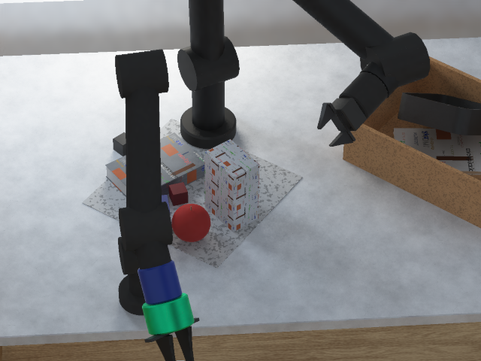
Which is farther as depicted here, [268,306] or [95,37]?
[95,37]

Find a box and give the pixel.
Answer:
[231, 185]

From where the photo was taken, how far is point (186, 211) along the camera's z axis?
142.28 inches

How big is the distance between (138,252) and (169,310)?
0.115m

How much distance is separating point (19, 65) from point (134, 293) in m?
0.841

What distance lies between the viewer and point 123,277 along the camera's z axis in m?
3.578

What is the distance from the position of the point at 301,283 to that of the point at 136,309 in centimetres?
35.1

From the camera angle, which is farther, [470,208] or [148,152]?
[470,208]

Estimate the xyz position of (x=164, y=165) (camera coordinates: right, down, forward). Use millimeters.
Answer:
(-166, -32, 3779)

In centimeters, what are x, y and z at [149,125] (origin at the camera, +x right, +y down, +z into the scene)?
(-16.0, -9.7, 300.2)

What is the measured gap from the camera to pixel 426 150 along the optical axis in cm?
386.0

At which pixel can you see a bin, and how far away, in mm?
(441,113), 3741 mm

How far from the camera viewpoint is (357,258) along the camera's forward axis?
11.900ft

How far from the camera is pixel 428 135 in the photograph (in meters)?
3.898

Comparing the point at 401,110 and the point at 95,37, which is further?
the point at 95,37

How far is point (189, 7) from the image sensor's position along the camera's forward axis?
3.673 meters

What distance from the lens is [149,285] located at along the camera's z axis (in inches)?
118.47

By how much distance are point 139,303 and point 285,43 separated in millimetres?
1019

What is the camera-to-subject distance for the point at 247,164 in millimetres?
3599
